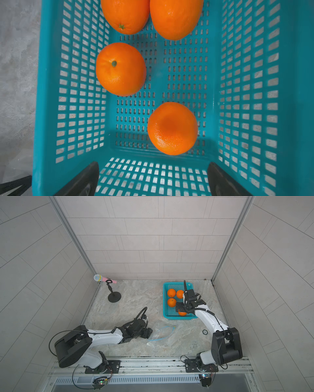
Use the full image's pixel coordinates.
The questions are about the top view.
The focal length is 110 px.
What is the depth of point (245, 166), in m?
0.132
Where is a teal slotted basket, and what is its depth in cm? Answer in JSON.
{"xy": [47, 101], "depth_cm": 13.0}
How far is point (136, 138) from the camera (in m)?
0.217
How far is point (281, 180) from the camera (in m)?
0.096
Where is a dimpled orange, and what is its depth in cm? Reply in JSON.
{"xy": [172, 128], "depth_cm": 14.4}
